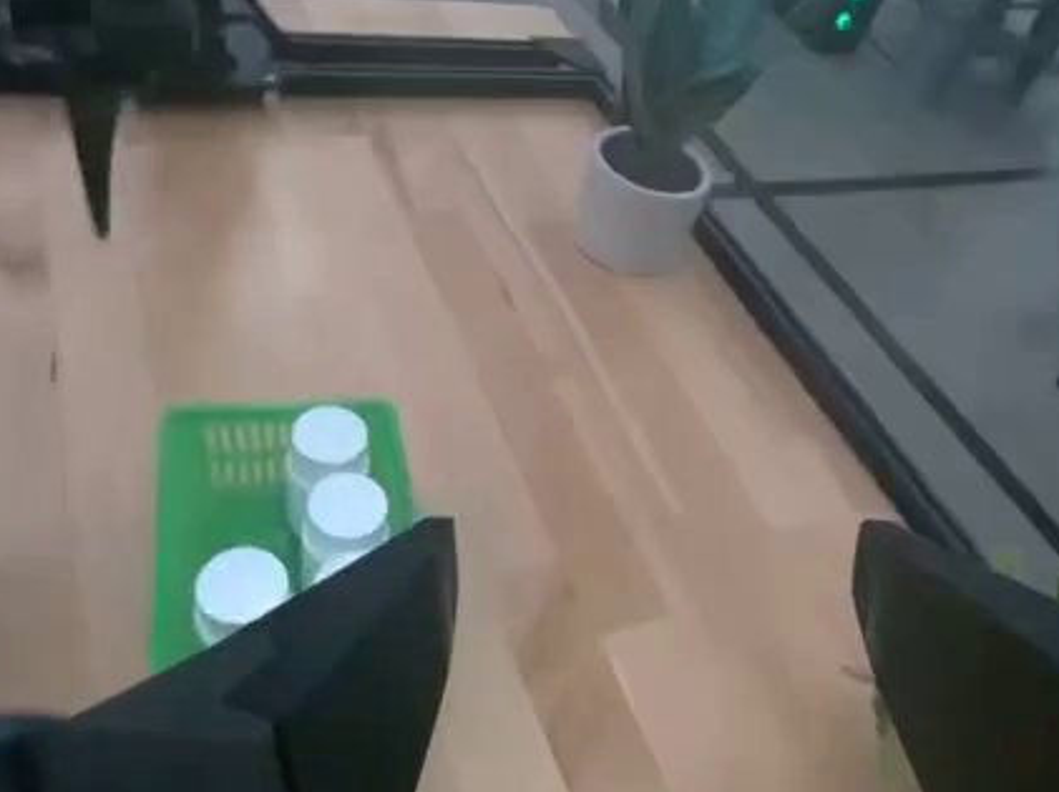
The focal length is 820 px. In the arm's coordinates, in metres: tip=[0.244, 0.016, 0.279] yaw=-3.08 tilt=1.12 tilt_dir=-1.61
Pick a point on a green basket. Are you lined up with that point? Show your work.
Green basket: at (225, 441)
Where the gripper would land if lowered straight down: below the image
Offset right in the image ≈ -0.144 m
Offset up in the image ≈ 0.225 m
Image right, in the arm's axes = (cos(yaw), sin(yaw)) = (cos(-3.08), sin(-3.08)) = (-0.998, -0.062)
Image up, in the arm's axes = (-sin(yaw), cos(yaw)) = (0.062, -0.998)
Move = offset right × image right + offset up × image up = -0.144 × (-0.998, -0.062) + 0.225 × (0.062, -0.998) = (0.158, -0.216) m
Goal = tip + move = (0.244, 0.016) + (0.158, -0.216) = (0.402, -0.200) m
Distance to move = √(0.158² + (-0.216)²) = 0.268 m
Lined up (within 0.02 m)? 0.268 ≥ 0.02, so no
